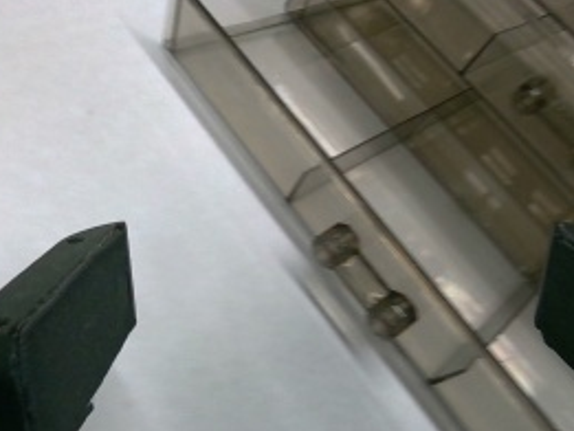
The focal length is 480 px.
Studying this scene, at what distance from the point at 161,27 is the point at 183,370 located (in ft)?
0.43

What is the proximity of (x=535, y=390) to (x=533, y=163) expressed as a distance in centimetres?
7.6

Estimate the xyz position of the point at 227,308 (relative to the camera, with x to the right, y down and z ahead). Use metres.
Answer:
(-0.017, 0.026, 0.134)

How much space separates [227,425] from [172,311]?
0.03m

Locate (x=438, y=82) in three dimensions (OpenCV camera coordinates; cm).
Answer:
(5.6, -4.9, 17.6)

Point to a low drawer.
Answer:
[399,220]

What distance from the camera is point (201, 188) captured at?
0.499ft

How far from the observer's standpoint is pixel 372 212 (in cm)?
13.1

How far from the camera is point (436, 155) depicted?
0.617 feet

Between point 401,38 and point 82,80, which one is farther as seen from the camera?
point 401,38

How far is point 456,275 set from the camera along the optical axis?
0.17m

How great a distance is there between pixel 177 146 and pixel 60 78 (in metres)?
0.04

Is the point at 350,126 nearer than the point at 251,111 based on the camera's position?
No

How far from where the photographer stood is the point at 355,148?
0.570 feet

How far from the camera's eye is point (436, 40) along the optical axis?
6.66 inches

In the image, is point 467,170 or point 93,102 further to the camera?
point 467,170

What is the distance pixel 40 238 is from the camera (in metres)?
0.13

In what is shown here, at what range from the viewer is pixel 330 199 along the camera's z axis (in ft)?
0.46
